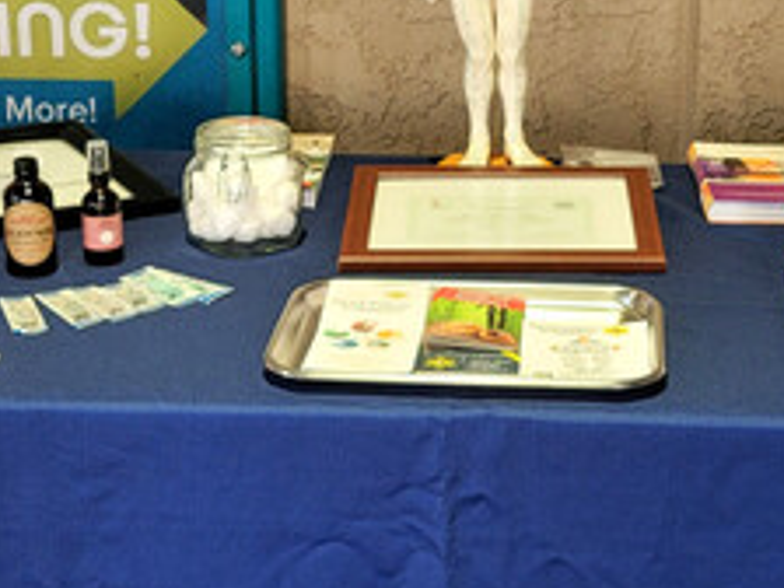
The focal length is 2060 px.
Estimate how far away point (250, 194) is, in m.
2.034
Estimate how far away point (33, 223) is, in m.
1.978
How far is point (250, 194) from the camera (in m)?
2.034
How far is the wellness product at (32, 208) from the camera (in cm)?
200.3
